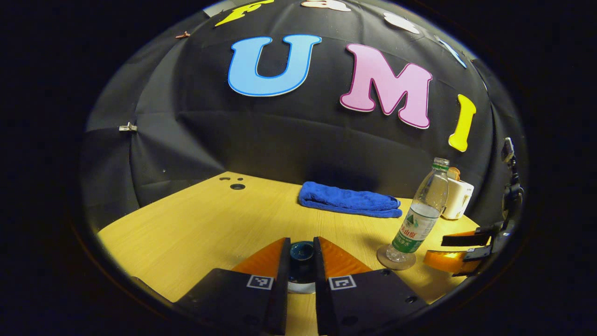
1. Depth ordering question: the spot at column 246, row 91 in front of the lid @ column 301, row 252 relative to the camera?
no
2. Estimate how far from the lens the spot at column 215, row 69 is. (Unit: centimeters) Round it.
37cm
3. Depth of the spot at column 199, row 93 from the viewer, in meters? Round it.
0.42m
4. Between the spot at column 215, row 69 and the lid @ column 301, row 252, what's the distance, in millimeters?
668mm
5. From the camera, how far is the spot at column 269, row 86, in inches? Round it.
16in
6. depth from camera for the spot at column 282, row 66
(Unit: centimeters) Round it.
37cm
